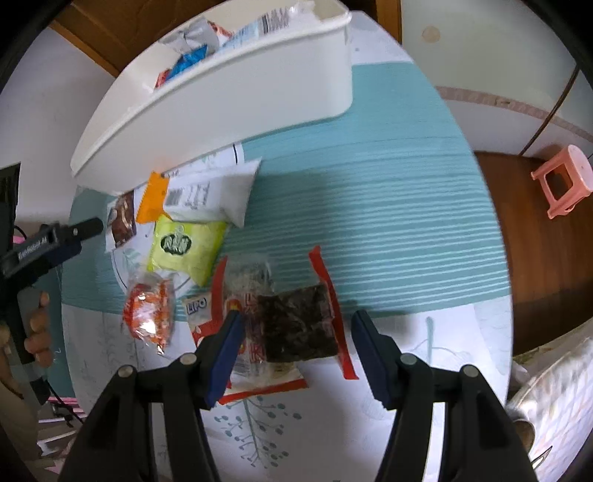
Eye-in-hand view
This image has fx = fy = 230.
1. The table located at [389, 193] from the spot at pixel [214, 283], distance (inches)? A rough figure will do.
About 5 inches apart.
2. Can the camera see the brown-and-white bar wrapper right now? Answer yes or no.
yes
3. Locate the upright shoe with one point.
I don't see any upright shoe in this image.
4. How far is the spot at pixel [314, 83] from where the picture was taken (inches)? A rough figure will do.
Estimated at 5 inches.
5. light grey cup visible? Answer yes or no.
no
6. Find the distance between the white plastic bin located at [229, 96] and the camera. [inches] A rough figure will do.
Depth: 5 inches.
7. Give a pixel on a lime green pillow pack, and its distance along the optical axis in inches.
[185, 248], 6 inches
